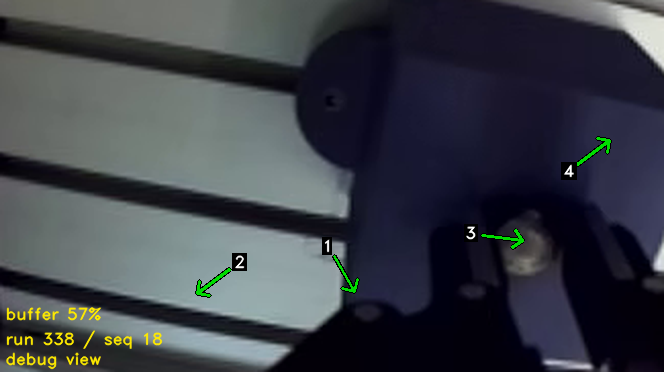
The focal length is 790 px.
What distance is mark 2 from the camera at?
11.1 inches.
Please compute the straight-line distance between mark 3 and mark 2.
Just about 5.7 inches.
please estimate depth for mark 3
Its depth is about 6.8 inches.
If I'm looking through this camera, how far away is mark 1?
The depth is 7.6 inches.
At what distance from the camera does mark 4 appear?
That's 6.6 inches.
